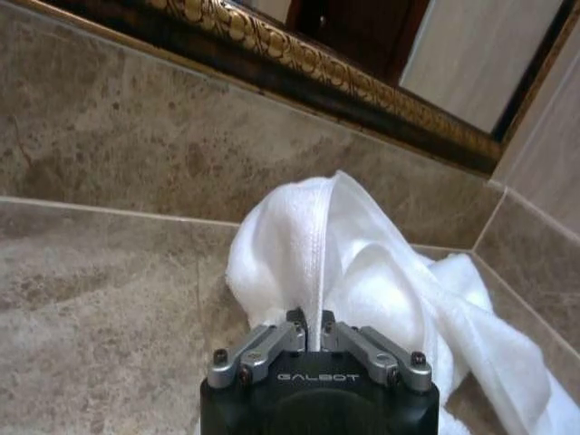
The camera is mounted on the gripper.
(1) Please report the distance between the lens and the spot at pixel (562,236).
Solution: The camera is 0.477 meters from the spot at pixel (562,236).
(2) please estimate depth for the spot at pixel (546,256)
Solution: I'd say 0.489 meters.
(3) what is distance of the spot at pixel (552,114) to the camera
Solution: Roughly 0.502 meters.
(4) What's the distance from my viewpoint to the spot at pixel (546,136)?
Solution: Estimated at 0.508 meters.
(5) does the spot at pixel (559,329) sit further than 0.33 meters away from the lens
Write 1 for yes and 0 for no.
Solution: 1
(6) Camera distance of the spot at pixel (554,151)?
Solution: It's 0.502 meters away.
